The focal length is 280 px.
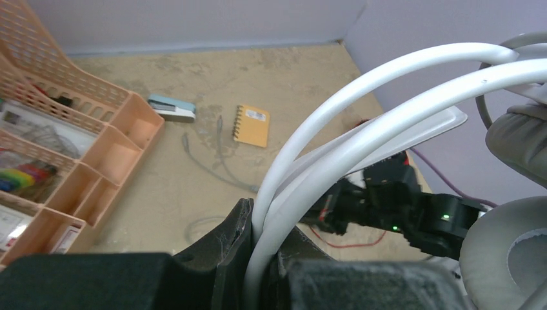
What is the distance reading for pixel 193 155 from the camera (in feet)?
1.985

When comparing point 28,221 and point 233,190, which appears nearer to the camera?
point 28,221

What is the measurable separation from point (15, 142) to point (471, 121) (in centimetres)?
93.7

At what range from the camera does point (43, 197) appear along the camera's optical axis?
472mm

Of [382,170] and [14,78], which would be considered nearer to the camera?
[382,170]

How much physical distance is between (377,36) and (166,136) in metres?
0.701

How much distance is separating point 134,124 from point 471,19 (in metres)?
0.795

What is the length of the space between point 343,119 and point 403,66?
72.8 cm

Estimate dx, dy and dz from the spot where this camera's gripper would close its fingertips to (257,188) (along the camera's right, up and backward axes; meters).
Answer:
(-0.038, -0.045, -0.471)

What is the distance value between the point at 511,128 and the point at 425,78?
2.444 feet

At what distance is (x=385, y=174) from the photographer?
0.377m

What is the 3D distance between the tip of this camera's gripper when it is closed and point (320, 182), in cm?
7.4

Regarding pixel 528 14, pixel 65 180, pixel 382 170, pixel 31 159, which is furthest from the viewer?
pixel 528 14

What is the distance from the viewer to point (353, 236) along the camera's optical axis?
646 millimetres

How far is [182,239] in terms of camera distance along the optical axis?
0.524 metres

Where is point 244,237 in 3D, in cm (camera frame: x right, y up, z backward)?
(-1.1, -2.6, -9.2)

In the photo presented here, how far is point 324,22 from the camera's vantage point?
870 millimetres

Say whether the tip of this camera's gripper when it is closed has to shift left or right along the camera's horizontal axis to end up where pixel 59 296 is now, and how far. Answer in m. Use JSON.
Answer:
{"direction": "left", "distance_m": 0.016}

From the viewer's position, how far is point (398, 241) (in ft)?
2.235

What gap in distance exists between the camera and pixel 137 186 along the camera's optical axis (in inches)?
21.20

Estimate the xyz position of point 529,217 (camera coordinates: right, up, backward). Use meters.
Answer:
(0.151, -0.036, -0.165)

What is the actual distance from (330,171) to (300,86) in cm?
76.2

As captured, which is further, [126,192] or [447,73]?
[447,73]

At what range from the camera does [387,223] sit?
0.414 meters

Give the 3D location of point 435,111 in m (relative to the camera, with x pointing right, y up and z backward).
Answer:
(0.041, 0.012, -0.071)

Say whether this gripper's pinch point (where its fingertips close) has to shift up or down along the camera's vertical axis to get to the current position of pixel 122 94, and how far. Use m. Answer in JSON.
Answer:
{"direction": "up", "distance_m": 0.147}

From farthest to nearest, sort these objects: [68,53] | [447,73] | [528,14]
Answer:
[447,73]
[68,53]
[528,14]
